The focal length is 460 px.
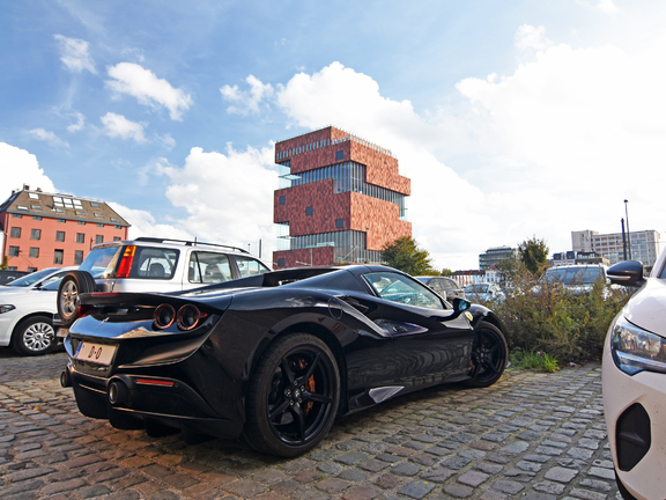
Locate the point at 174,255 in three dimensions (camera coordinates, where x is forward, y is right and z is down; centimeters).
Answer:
(663, -229, 8)

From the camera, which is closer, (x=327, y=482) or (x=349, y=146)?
(x=327, y=482)

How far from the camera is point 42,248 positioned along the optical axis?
69.5 metres

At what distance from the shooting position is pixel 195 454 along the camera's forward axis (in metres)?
2.85

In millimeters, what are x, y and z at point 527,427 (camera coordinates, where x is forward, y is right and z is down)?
(3413, 1423, 1298)

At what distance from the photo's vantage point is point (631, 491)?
1.73 meters

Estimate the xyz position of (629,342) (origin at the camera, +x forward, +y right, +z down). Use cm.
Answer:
(192, 122, 38)

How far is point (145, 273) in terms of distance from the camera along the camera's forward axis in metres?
6.17

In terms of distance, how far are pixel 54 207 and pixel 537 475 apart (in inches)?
3282

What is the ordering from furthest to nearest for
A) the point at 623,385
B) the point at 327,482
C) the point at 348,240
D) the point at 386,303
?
the point at 348,240
the point at 386,303
the point at 327,482
the point at 623,385

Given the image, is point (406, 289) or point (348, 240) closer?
point (406, 289)

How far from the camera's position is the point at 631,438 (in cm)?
177

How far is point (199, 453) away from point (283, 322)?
1.00 m

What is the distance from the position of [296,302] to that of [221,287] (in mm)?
851

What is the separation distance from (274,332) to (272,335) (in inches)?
0.8

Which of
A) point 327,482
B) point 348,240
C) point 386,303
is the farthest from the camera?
point 348,240

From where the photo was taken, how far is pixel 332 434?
3252mm

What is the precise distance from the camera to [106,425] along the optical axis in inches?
138

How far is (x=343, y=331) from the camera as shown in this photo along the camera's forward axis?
10.1 ft

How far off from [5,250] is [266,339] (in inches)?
3115

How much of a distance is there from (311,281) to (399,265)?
5439 centimetres

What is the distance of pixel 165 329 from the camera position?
2.51 metres

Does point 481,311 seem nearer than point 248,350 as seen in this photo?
No
